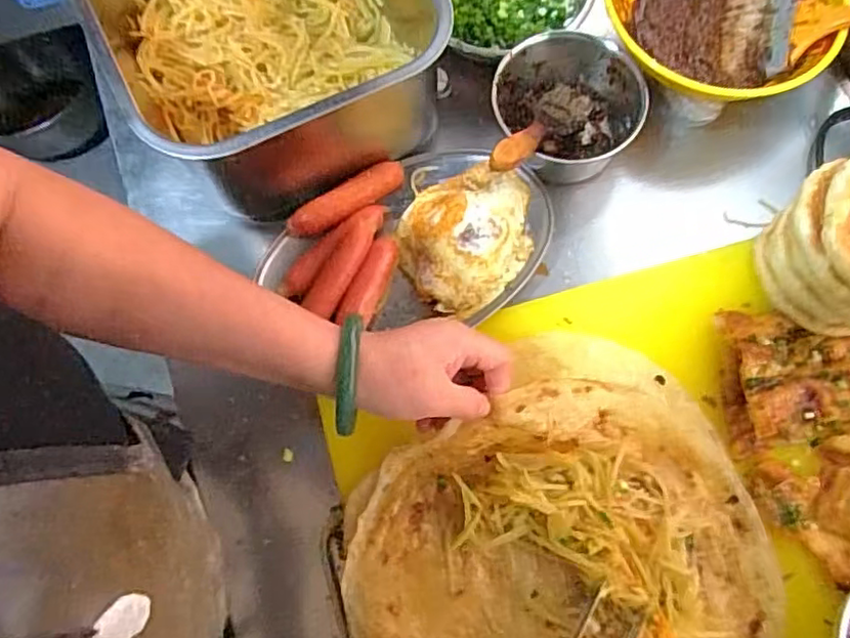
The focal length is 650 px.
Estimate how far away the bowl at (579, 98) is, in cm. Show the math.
Endpoints: (491, 105), (650, 105)
True span ~ 13.3 cm
Apparent span = 650 - 491 = 159 px
Depth = focal length * true span / apparent span = 650 * 13.3 / 159 = 54.4 cm
